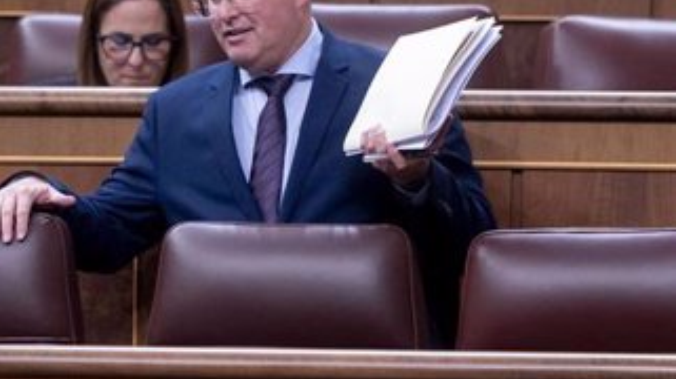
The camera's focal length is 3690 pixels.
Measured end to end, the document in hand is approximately 0.27 m.
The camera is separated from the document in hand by 4.97 m.
